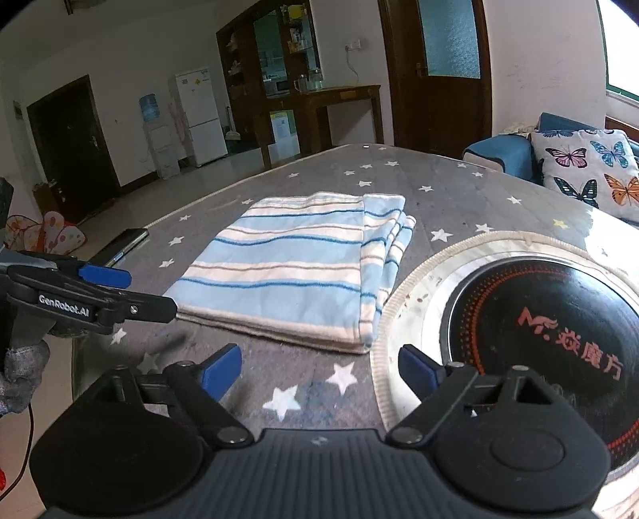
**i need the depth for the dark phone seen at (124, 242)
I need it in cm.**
It's 41.9 cm away.

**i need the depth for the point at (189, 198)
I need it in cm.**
It's 276.7 cm away.

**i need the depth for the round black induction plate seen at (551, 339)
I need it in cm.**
It's 18.2 cm away.

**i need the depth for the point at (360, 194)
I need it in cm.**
It's 43.0 cm away.

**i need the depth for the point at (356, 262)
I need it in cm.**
It's 24.0 cm away.

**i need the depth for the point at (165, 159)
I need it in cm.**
It's 373.1 cm away.

